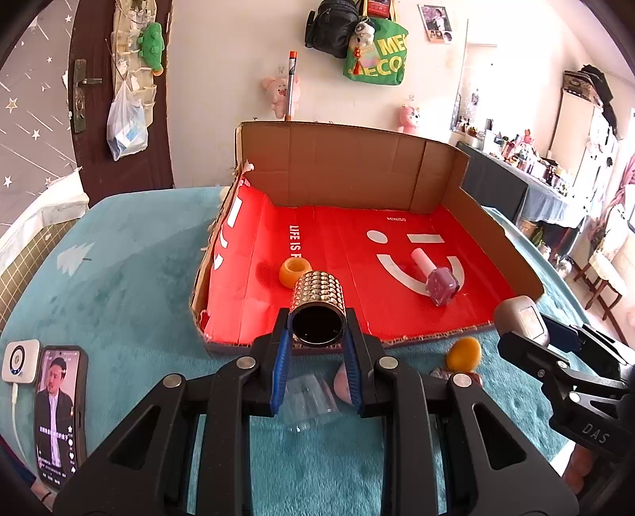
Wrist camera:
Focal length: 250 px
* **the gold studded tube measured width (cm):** 2.4
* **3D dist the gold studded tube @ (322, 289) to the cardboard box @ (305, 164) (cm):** 28.1
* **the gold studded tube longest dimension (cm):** 3.7
